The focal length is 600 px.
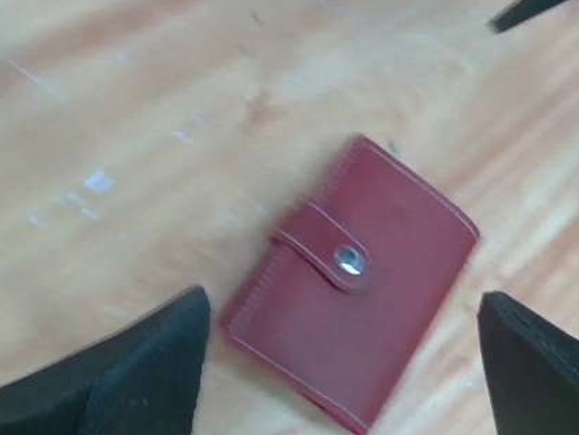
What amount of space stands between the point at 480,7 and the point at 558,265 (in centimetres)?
14.7

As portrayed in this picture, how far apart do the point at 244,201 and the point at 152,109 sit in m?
0.05

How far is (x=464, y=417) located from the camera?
10.18 inches

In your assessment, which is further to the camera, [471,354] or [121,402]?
[471,354]

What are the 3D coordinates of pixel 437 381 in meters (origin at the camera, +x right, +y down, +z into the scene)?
(0.066, 0.072, 0.260)

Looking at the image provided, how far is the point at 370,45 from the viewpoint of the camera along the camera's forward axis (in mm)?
296

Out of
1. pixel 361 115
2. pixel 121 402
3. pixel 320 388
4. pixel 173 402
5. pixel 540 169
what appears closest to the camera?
pixel 121 402

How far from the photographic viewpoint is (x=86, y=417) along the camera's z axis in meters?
0.08

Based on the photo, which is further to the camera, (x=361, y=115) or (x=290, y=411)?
(x=361, y=115)

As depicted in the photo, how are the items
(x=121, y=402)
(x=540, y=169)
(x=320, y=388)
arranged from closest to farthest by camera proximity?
(x=121, y=402) → (x=320, y=388) → (x=540, y=169)

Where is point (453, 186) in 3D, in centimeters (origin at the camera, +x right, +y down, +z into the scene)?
(8.0, -1.5, 28.8)

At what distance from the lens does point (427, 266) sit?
0.814ft

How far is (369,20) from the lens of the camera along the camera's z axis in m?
0.30

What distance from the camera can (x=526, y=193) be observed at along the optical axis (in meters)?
0.30

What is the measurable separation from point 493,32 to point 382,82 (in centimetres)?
8.1

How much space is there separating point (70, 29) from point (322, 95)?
110 millimetres

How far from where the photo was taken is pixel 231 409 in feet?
0.77

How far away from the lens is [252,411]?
235 mm

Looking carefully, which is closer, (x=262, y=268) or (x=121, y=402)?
(x=121, y=402)

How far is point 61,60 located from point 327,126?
114 mm

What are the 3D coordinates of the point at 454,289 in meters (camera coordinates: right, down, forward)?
(0.077, 0.033, 0.274)

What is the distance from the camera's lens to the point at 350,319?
0.756ft

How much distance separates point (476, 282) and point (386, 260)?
62mm
